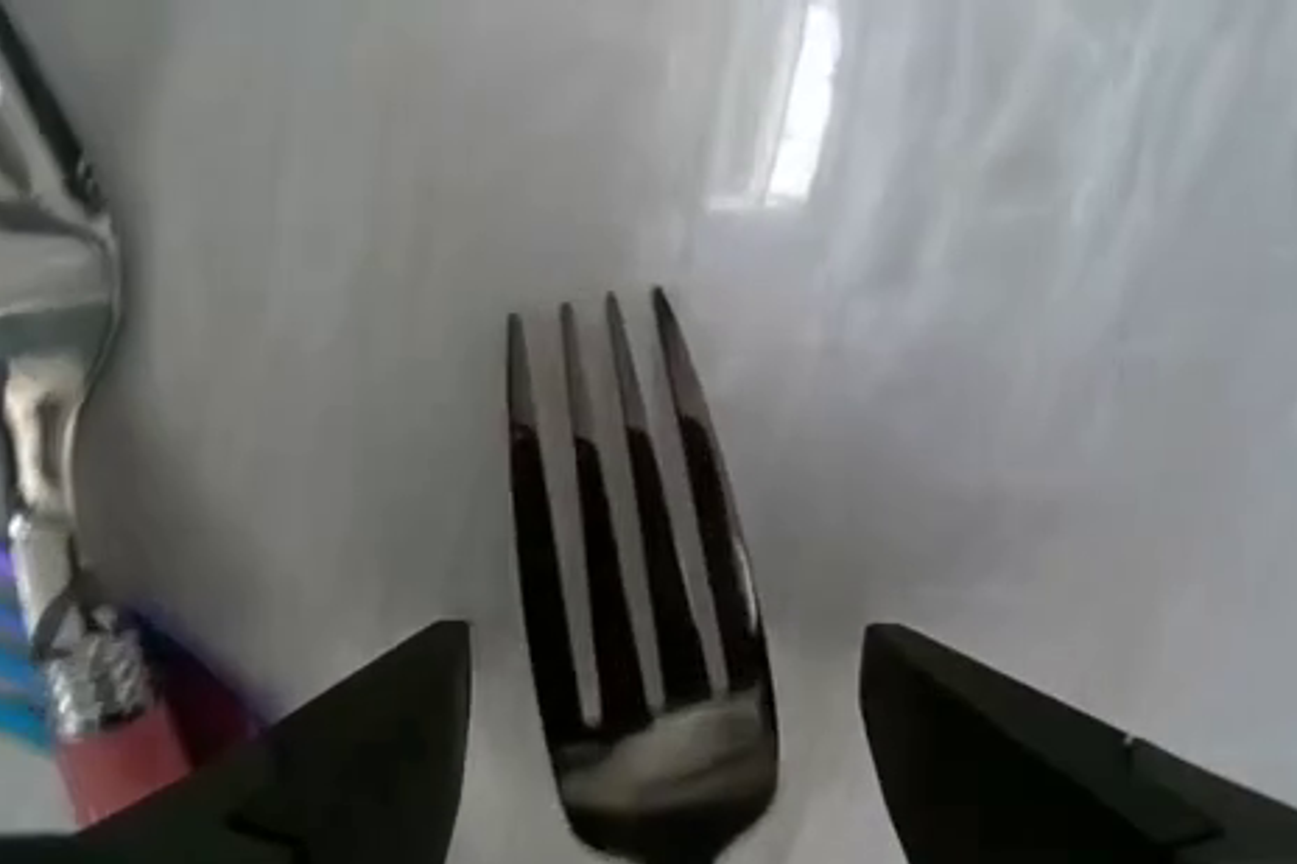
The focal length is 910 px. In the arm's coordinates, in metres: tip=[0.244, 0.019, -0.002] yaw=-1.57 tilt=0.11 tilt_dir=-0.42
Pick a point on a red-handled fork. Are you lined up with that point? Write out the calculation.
Red-handled fork: at (32, 420)
Where the gripper would land: (674, 667)
Offset right in the image ≈ -0.073 m
Offset up in the image ≈ 0.029 m
Image right, in the arm's axes = (cos(yaw), sin(yaw)) = (cos(-1.57), sin(-1.57)) = (0.001, -1.000)
Image up, in the arm's axes = (-sin(yaw), cos(yaw)) = (1.000, 0.001)
Move = offset right × image right + offset up × image up = -0.073 × (0.001, -1.000) + 0.029 × (1.000, 0.001) = (0.029, 0.073) m
Target = tip + move = (0.244, 0.019) + (0.029, 0.073) = (0.273, 0.092) m
Distance to move = √(0.029² + 0.073²) = 0.079 m
Lined up (within 0.02 m)? 0.079 ≥ 0.02, so no
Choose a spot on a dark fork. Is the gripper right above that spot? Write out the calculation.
Dark fork: at (661, 767)
Where the gripper would land: (674, 667)
Offset right in the image ≈ -0.003 m
Offset up in the image ≈ -0.005 m
Image right, in the arm's axes = (cos(yaw), sin(yaw)) = (cos(-1.57), sin(-1.57)) = (0.001, -1.000)
Image up, in the arm's axes = (-sin(yaw), cos(yaw)) = (1.000, 0.001)
Move = offset right × image right + offset up × image up = -0.003 × (0.001, -1.000) + (-0.005) × (1.000, 0.001) = (-0.005, 0.003) m
Target = tip + move = (0.244, 0.019) + (-0.005, 0.003) = (0.239, 0.022) m
Distance to move = √((-0.005)² + 0.003²) = 0.006 m
Lined up (within 0.02 m)? 0.006 < 0.02, so yes
